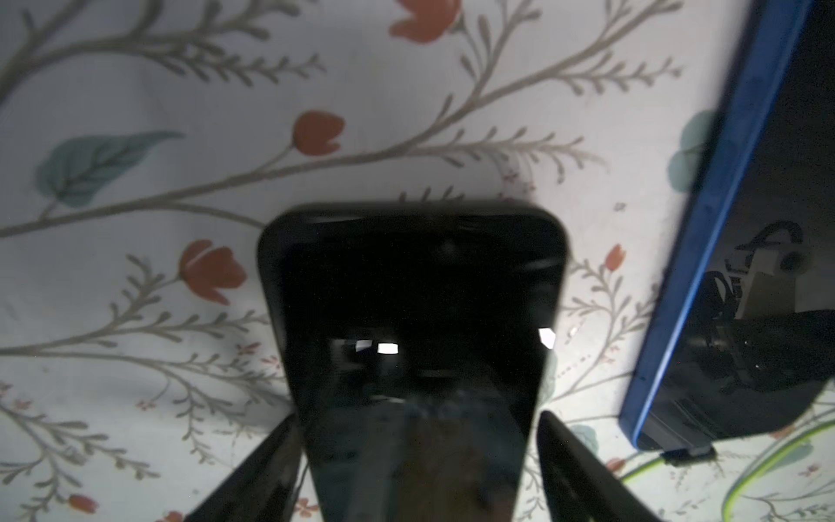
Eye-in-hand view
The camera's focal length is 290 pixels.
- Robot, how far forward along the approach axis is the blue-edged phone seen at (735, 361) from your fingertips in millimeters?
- 8 mm
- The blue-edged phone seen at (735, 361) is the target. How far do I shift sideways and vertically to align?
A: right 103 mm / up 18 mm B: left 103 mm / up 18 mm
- A
